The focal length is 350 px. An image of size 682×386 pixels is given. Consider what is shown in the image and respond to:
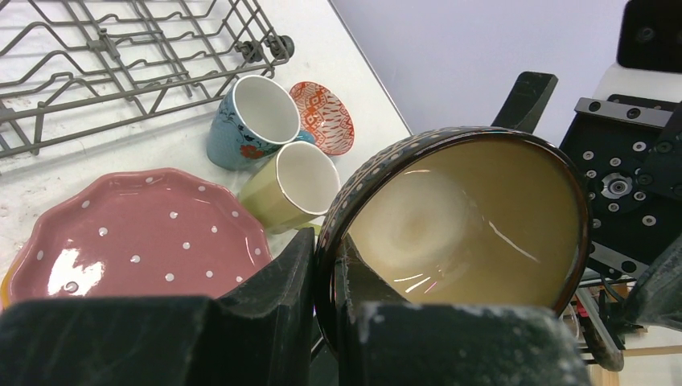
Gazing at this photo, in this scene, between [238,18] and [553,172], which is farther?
[238,18]

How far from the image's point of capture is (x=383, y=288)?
84mm

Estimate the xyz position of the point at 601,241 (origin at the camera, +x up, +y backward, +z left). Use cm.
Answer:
(-2.6, -20.0, -15.3)

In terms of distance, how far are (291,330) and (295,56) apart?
0.594 meters

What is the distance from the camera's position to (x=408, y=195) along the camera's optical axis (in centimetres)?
16.3

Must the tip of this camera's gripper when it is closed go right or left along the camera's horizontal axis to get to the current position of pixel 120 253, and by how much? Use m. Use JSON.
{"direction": "left", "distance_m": 0.172}

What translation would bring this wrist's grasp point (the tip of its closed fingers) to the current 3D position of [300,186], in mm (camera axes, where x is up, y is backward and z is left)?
(29, -237, 38)

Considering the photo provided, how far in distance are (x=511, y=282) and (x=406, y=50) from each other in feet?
2.288

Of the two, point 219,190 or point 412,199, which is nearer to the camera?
point 412,199

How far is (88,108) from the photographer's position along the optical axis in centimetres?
34.8

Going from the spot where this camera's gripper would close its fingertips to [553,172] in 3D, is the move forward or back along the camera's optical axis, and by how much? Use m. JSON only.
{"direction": "back", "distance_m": 0.023}

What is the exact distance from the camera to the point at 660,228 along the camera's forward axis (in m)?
0.183

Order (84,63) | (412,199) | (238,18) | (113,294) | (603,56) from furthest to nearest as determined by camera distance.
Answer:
(603,56)
(238,18)
(84,63)
(113,294)
(412,199)

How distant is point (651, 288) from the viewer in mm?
118

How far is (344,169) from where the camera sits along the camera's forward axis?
22.66 inches

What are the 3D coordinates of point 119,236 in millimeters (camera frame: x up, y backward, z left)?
(-32, -283, 180)

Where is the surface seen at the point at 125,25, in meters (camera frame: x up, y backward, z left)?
(0.201, -0.402, 0.251)

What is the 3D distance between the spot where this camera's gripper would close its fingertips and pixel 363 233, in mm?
22

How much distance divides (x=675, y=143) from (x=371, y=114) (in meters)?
0.537

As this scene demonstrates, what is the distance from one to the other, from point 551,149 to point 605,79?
0.471ft

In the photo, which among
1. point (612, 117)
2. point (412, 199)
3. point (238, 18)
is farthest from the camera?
point (238, 18)

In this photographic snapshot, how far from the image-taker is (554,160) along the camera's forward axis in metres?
0.122

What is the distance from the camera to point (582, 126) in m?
0.213

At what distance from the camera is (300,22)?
2.087 ft

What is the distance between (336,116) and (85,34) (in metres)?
0.321

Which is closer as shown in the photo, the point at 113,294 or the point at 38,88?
the point at 113,294

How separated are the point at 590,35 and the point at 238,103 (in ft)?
1.947
